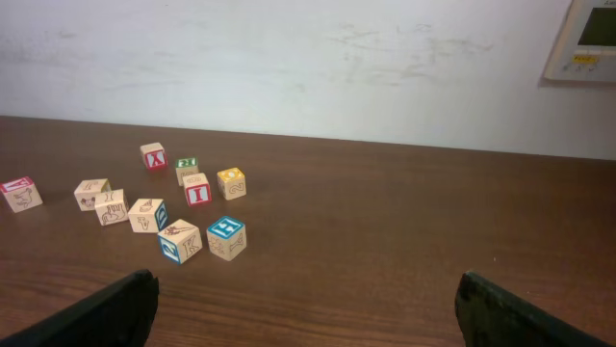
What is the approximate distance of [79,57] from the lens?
0.611m

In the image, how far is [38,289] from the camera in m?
0.293

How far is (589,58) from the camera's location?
1.659ft

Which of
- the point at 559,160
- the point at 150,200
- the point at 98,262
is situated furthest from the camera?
the point at 559,160

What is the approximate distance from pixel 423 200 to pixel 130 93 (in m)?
0.595

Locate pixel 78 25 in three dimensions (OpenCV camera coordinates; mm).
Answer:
(-426, -276, 581)

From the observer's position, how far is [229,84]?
1.981 feet

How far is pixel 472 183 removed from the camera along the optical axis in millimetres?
493

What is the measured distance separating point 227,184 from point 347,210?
0.165 meters

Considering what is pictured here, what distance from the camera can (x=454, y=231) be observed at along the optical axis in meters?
0.388

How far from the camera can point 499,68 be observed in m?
0.536

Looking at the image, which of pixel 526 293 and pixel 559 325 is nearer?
pixel 559 325

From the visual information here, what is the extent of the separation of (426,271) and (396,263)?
1.26 inches

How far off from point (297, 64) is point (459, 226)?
1.255ft

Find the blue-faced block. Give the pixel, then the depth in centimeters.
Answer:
[226, 237], 32.1 centimeters

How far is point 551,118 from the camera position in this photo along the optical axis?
0.564 metres

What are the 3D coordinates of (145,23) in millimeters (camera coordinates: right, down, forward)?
(-291, -271, 565)

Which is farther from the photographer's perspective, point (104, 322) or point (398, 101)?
point (398, 101)
